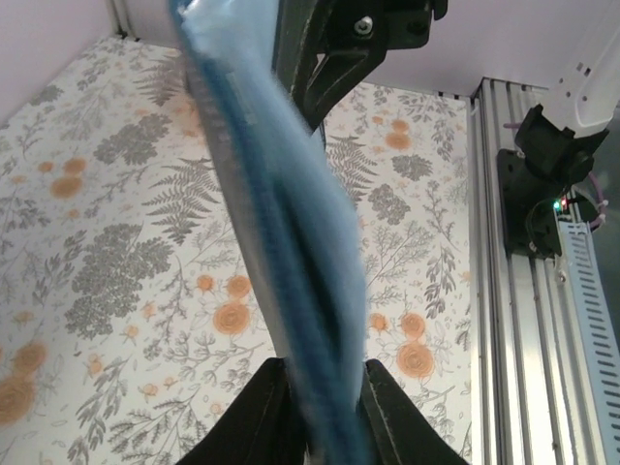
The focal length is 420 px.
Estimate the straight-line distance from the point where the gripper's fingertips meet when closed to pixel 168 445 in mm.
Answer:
355

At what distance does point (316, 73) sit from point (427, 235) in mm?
423

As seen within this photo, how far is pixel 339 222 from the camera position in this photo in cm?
8.3

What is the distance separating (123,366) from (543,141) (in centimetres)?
52.5

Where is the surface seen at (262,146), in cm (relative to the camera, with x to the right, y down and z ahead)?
(-0.9, -1.6, 8.0)

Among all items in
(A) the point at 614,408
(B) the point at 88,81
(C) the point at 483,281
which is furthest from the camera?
(B) the point at 88,81

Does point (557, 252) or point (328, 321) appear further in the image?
point (557, 252)

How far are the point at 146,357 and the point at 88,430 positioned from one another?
79 mm

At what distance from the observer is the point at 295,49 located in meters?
0.130

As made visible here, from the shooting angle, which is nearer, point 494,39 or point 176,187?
point 176,187

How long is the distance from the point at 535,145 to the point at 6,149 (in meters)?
0.715

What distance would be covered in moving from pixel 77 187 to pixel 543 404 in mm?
617

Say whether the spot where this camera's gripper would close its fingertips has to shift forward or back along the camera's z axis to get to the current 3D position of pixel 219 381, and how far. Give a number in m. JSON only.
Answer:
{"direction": "forward", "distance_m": 0.325}

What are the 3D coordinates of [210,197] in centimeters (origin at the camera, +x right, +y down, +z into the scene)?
(-13.4, -4.8, 56.9)

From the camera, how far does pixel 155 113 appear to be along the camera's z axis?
2.202 ft

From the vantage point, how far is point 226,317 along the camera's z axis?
464 mm

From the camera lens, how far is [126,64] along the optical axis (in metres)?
0.752

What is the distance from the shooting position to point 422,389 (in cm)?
42.6

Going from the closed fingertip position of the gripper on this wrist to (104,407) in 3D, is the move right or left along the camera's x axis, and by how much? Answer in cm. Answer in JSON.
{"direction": "left", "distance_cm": 19.9}

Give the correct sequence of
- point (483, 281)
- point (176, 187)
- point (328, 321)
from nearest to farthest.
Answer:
point (328, 321) → point (483, 281) → point (176, 187)

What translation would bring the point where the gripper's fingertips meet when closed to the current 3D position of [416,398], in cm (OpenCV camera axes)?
(10.4, 13.4, 32.6)

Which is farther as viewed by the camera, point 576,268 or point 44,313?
point 576,268

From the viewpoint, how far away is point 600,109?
430mm

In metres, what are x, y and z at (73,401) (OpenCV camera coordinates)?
(-0.226, 0.161, 0.401)

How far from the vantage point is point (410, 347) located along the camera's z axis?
0.454 m

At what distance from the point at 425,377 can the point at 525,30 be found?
24.61 inches

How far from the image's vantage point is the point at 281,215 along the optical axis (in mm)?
80
